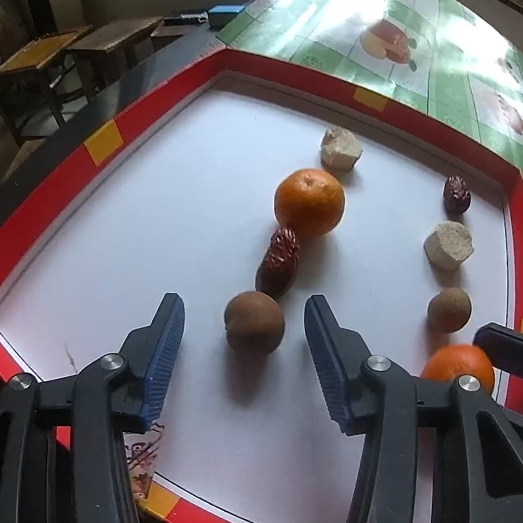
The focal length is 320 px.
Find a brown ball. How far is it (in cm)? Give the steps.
Position in the image: (253, 318)
Edge pixels: (224, 317), (284, 325)
Size in the image = √((284 - 224)² + (325 - 317)²) = 61 px
Real size ≈ 2.2 cm
Distance from the camera = focal length · real size / size in the image = 320 · 2.2 / 61 = 11.5 cm
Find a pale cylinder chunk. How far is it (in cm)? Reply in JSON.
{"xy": [448, 246], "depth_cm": 14.3}
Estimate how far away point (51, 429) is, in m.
0.063
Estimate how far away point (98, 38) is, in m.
1.043
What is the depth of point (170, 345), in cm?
9.9
